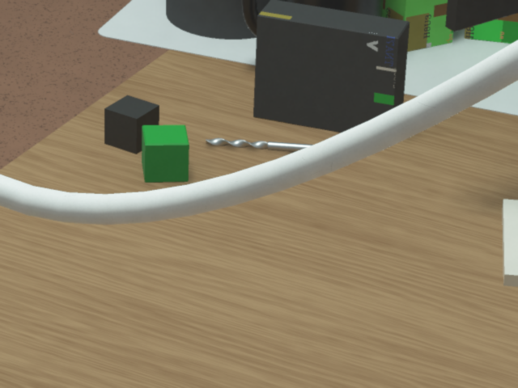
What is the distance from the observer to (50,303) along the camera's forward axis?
1.159 m

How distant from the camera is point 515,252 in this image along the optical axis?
47.77 inches

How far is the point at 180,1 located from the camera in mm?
1478

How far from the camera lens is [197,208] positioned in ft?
2.995

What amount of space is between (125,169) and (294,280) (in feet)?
0.527

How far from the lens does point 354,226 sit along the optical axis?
49.14 inches

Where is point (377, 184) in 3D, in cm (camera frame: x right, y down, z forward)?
(7.1, -0.6, 129.6)

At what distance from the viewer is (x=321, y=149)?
0.872 m

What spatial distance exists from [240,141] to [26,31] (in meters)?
2.088

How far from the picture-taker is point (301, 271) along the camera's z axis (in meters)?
1.200

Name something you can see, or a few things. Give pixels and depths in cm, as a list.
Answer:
- cube (129,122): 131.2 cm

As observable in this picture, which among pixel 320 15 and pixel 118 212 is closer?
pixel 118 212

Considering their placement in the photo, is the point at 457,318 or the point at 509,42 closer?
the point at 457,318

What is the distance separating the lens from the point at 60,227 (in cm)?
123.4

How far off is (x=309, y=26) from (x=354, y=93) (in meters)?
0.051

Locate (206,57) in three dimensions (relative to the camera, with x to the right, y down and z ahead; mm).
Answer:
(-35, -92, 1449)

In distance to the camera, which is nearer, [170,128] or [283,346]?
[283,346]
